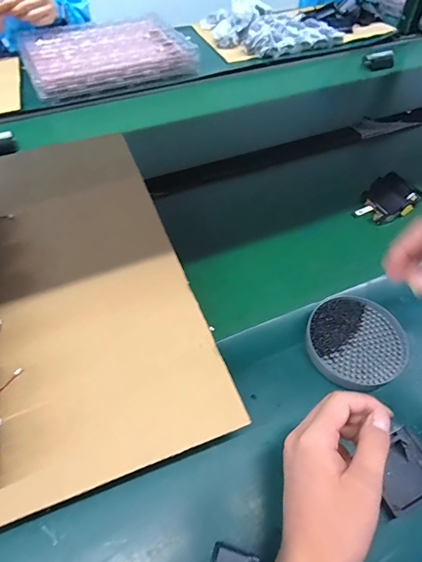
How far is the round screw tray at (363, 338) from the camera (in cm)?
44.6
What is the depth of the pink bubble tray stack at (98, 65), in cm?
90.4
